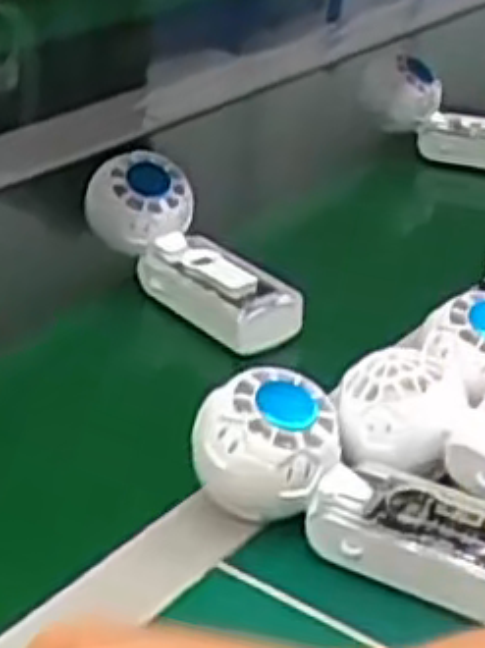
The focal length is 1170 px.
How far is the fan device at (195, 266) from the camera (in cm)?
69.8
